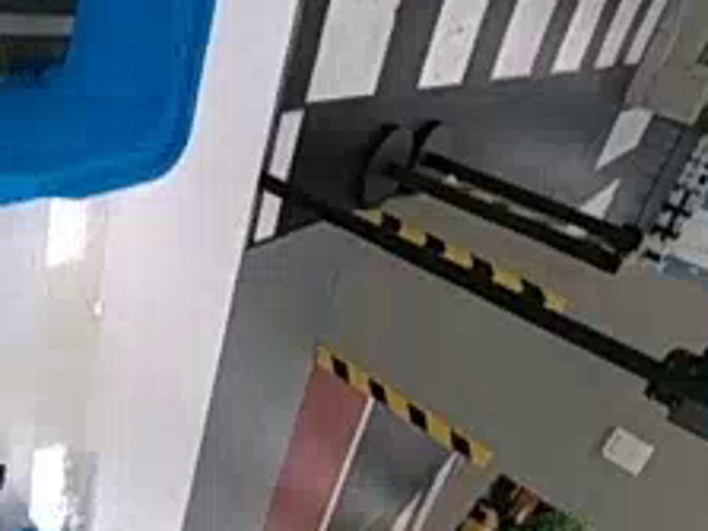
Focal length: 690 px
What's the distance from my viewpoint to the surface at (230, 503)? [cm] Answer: Estimated at 291.9 cm.
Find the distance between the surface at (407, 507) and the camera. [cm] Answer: Approximately 616.8 cm.
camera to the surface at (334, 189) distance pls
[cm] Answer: Somewhere near 242.0 cm.
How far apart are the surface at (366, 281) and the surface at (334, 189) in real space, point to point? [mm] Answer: It's about 461 mm.
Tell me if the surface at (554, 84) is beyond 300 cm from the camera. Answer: Yep.
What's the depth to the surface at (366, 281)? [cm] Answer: Close to 272.3 cm.
